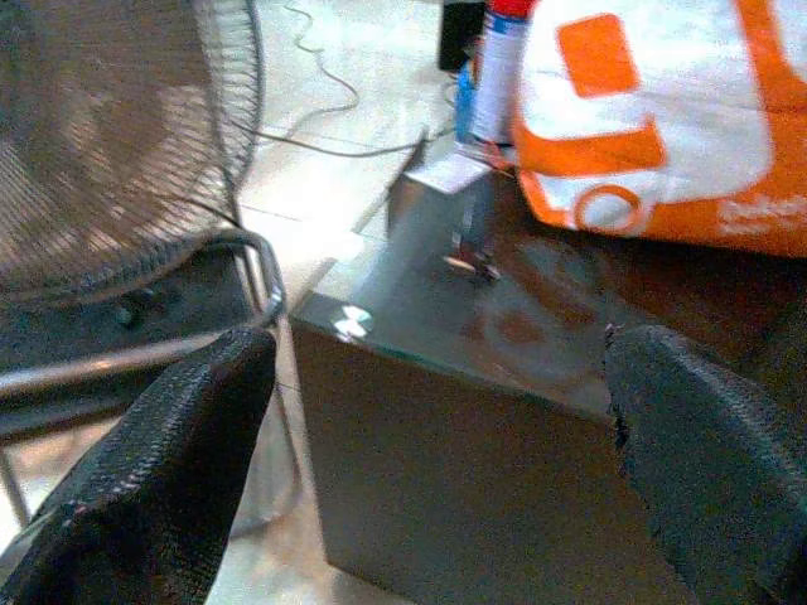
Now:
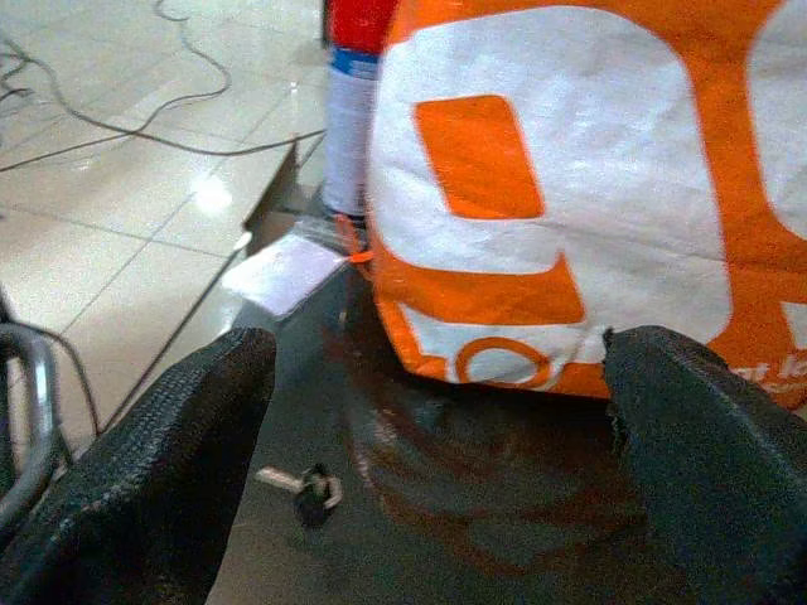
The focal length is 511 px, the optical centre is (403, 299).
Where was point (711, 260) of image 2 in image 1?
[753, 110]
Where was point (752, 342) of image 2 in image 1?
[789, 176]
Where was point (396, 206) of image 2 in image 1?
[540, 99]
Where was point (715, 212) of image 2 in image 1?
[752, 73]
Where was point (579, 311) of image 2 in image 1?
[663, 158]
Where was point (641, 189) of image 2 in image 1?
[702, 63]
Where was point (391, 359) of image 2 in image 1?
[527, 219]
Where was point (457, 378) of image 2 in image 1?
[575, 225]
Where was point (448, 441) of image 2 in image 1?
[568, 260]
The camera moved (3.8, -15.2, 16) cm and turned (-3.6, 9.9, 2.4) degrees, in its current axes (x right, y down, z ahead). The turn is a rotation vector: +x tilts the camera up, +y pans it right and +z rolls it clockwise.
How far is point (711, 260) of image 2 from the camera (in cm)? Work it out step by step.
In image 1: (753, 110)
Lens distortion: small
Without the rotation = (753, 110) rotated by (3.6, -9.9, -2.4) degrees = (635, 80)
Disparity in y = 80 - 260 = -180 px
Pixels from centre = 80 - 299 = -219 px
Depth = (focal length × move down - pixels from centre × move ahead) / disparity = (511 × (-15.2) - (-219) × 16) / (-180) = (-7767.2 - (-3504)) / (-180) = -4263.2 / (-180) = 23.7 cm
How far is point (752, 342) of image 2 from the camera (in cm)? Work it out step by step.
In image 1: (789, 176)
Lens distortion: small
Without the rotation = (789, 176) rotated by (3.6, -9.9, -2.4) degrees = (665, 143)
Disparity in y = 143 - 342 = -199 px
Pixels from centre = 143 - 299 = -156 px
Depth = (focal length × move down - pixels from centre × move ahead) / disparity = (511 × (-15.2) - (-156) × 16) / (-199) = (-7767.2 - (-2496)) / (-199) = -5271.2 / (-199) = 26.5 cm
